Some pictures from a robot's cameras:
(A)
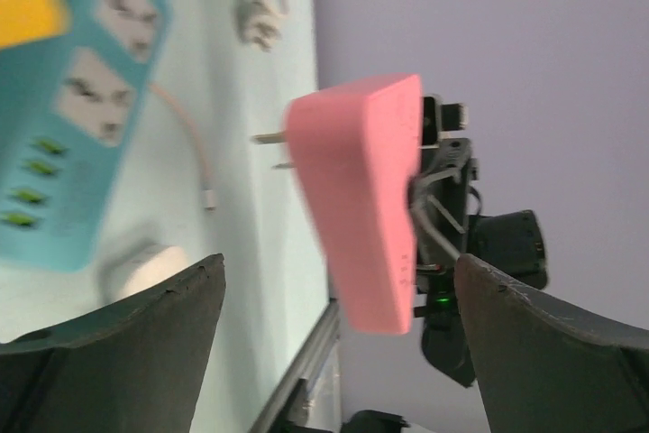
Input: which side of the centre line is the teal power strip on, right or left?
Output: left
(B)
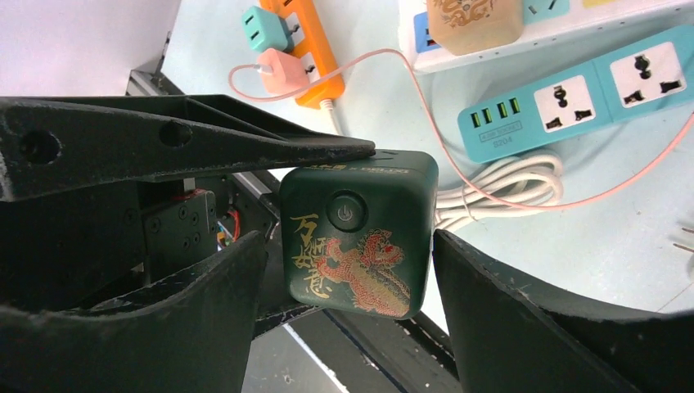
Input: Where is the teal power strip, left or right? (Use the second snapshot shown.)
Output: right
